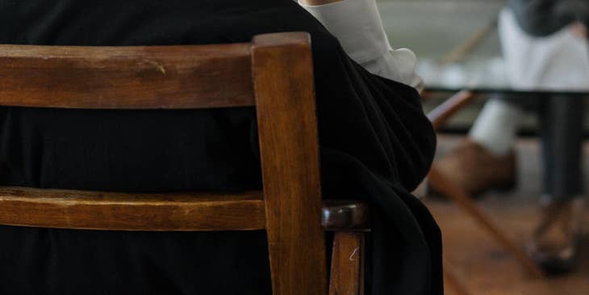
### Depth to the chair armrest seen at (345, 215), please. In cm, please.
Maybe 142.7cm.

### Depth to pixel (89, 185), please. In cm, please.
Maybe 147.2cm.

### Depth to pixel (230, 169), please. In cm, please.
Maybe 145.2cm.

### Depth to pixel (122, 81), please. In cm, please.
Maybe 139.6cm.

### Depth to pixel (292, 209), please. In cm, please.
Maybe 142.6cm.

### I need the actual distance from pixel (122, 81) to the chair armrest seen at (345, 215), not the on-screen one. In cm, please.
I get 26.6cm.

